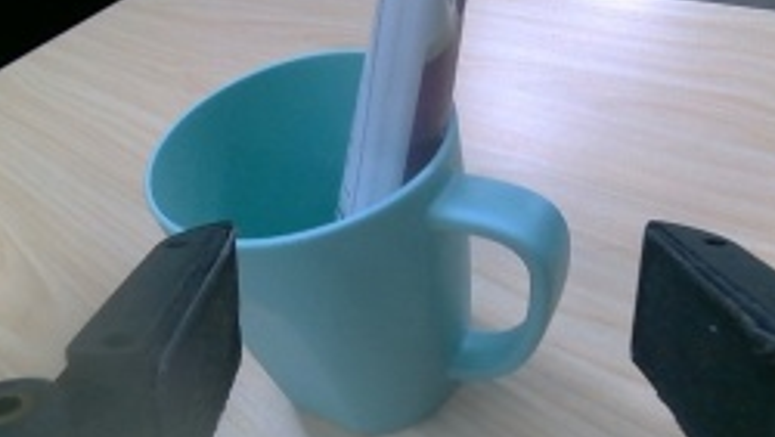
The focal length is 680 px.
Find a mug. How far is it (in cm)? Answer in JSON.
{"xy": [364, 342], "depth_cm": 18.4}
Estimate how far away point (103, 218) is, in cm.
35.1
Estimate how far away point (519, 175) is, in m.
0.307
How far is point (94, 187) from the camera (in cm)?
37.7
